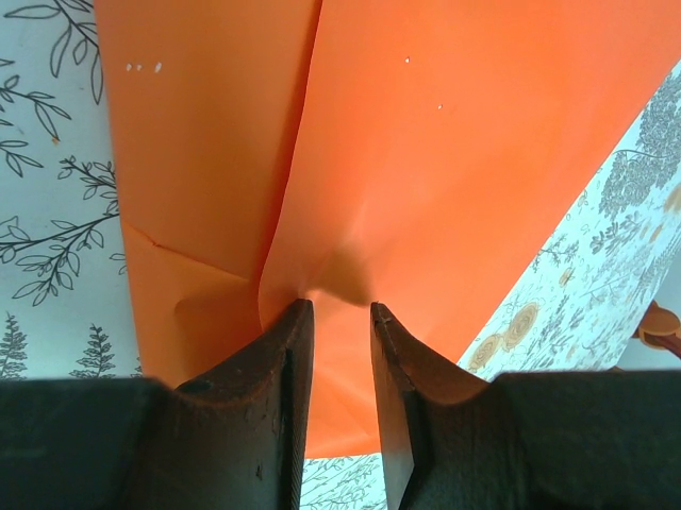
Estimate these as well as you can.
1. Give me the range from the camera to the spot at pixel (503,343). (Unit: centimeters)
Around 28.8 cm.
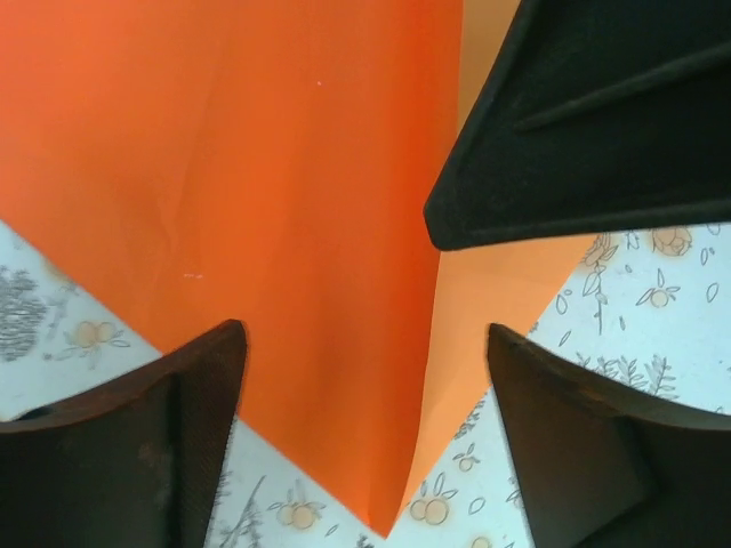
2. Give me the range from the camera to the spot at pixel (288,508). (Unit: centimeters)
Around 20.1 cm.
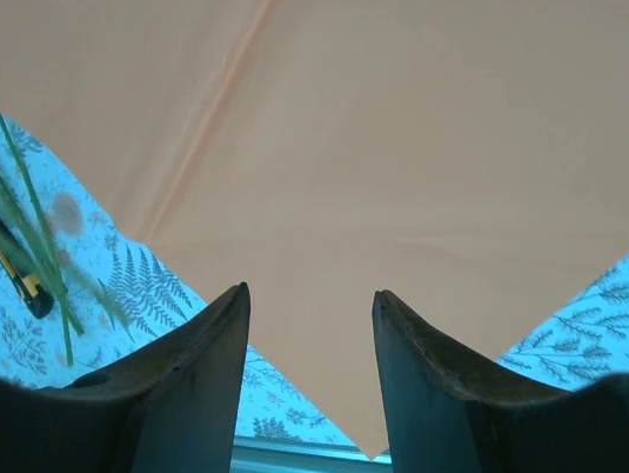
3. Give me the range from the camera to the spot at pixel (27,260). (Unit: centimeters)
Around 52.3 cm.
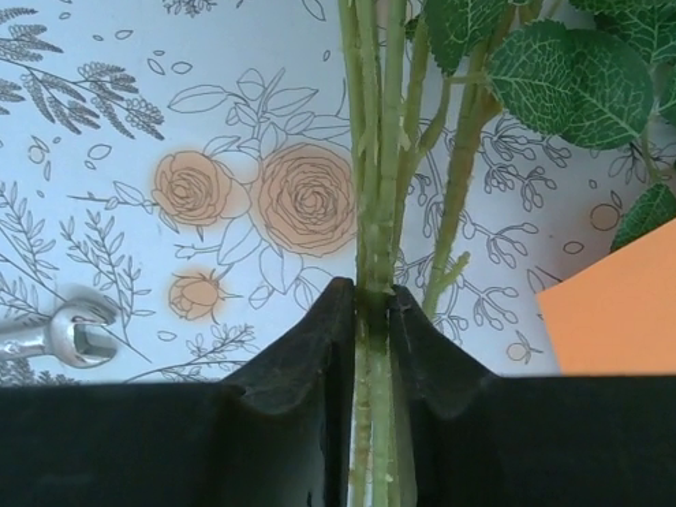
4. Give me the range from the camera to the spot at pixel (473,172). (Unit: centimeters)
Around 17.0 cm.
